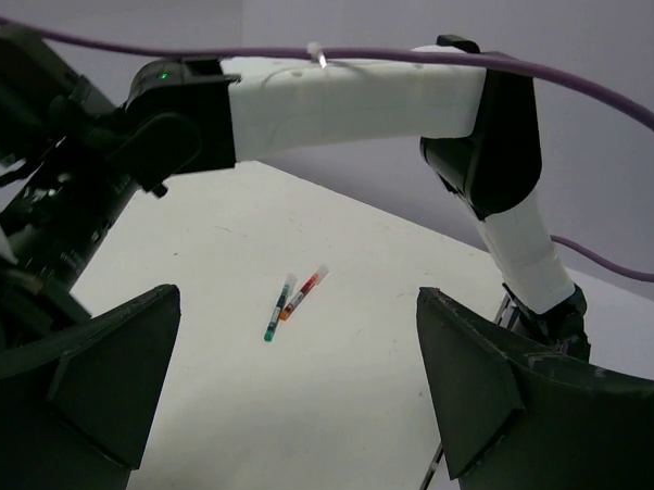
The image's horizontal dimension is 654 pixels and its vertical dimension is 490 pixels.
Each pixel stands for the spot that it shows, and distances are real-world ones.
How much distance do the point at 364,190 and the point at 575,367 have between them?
2.949ft

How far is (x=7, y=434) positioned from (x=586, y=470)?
88 mm

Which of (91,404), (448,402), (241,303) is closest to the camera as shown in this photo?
(91,404)

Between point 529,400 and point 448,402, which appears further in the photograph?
point 448,402

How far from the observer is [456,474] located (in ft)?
0.358

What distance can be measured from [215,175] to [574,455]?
3.085ft

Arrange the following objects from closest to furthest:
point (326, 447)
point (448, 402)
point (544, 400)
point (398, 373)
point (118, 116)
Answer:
point (544, 400) < point (448, 402) < point (118, 116) < point (326, 447) < point (398, 373)

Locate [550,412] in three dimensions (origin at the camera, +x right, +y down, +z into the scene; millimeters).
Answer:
(35, 26, 67)

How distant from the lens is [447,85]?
0.297 metres

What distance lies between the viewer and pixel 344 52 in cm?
30.0

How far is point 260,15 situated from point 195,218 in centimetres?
48.8

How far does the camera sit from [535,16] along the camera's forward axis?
0.677 m

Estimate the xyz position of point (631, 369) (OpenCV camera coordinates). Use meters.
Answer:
(0.435, 0.178, 0.618)

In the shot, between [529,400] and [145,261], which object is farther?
[145,261]

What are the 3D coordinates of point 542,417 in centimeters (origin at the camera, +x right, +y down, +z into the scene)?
(3.5, 2.8, 6.9)

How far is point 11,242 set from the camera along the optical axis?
8.84 inches

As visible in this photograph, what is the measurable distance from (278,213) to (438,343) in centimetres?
73.5

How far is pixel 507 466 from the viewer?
0.268ft

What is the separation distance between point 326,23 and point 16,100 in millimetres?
748

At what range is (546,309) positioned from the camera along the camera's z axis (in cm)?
49.8

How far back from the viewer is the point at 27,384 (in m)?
0.069

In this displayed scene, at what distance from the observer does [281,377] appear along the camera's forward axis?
52.5 cm

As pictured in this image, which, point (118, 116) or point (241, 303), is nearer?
point (118, 116)
